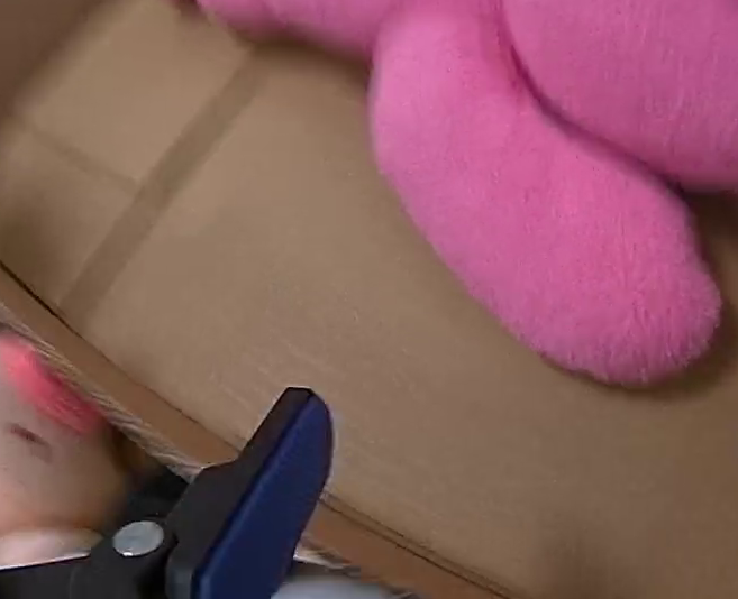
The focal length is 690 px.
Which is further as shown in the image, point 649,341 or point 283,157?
point 283,157

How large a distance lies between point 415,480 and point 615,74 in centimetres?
12.8

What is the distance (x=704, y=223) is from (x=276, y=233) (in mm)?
153

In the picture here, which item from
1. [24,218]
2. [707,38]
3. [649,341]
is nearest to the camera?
[707,38]

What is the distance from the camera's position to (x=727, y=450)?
6.76 inches

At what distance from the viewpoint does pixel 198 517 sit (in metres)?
0.09

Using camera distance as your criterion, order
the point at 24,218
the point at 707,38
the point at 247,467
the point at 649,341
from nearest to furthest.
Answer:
1. the point at 247,467
2. the point at 707,38
3. the point at 649,341
4. the point at 24,218

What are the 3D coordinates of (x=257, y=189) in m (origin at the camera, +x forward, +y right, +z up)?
(0.272, -0.045, 0.043)

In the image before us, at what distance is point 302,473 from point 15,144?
33.5 cm

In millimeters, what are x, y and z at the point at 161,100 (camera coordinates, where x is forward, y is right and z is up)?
(322, -106, 93)

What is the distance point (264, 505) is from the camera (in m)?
0.10

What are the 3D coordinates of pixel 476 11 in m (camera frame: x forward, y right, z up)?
(0.193, 0.030, 0.086)

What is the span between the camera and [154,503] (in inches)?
8.87

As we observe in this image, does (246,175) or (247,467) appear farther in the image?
(246,175)

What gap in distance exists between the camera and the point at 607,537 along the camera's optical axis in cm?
17.4

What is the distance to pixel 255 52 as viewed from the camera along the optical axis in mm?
314

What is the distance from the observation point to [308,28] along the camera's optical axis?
0.812ft

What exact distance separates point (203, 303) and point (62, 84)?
20.2 centimetres

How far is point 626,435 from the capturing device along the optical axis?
185 millimetres

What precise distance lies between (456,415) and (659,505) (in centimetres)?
6.5

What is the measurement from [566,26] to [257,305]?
0.471 ft

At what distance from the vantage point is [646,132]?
0.16 metres

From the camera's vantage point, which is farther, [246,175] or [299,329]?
[246,175]
